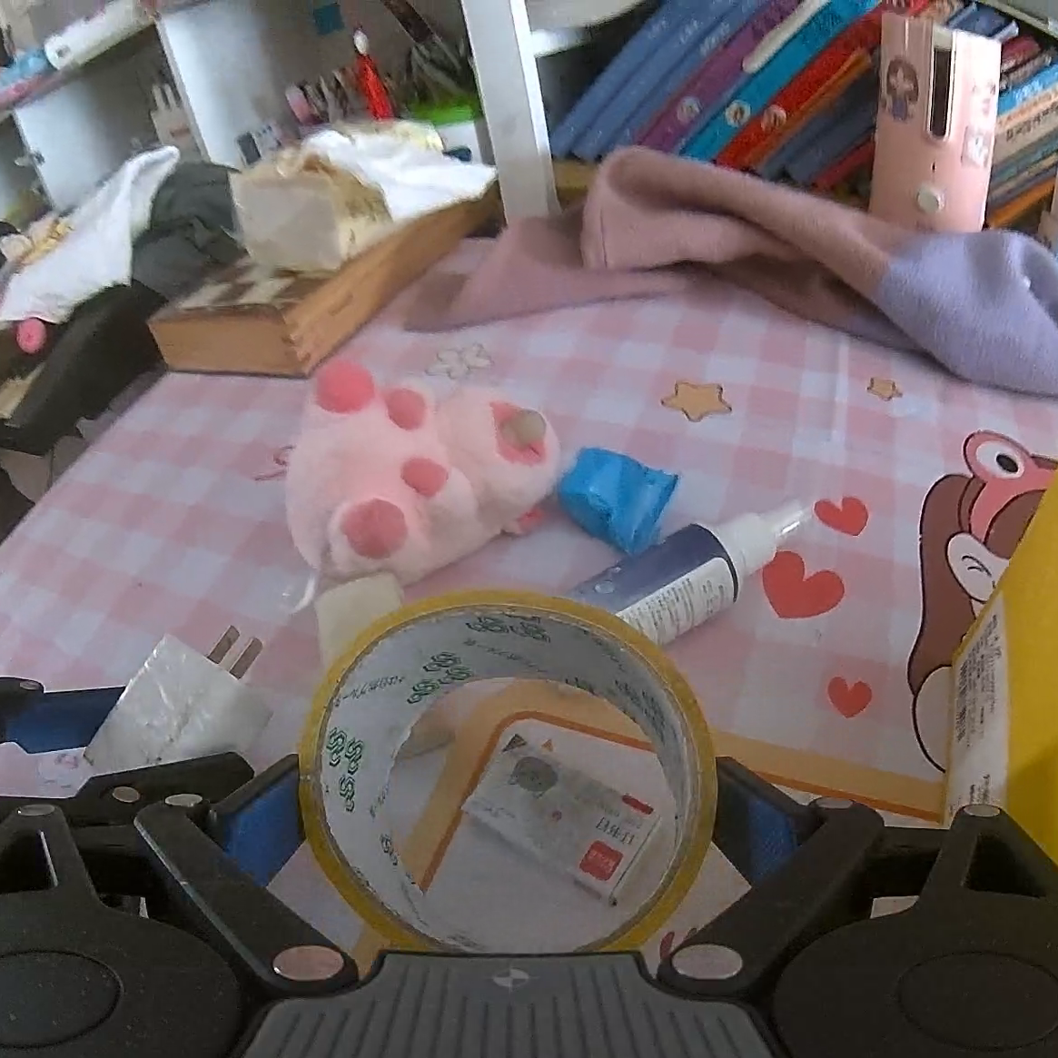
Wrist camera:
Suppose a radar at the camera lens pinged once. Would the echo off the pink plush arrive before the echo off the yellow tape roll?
no
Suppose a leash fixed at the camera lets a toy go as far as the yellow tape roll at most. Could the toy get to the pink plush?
no
